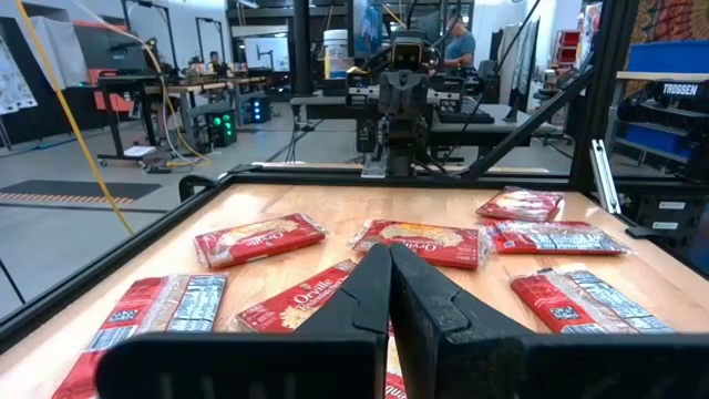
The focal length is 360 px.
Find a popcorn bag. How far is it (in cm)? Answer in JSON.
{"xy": [235, 245], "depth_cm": 48.0}
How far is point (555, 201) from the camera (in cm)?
63.3
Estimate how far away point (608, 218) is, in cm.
58.6
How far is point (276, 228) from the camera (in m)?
0.528
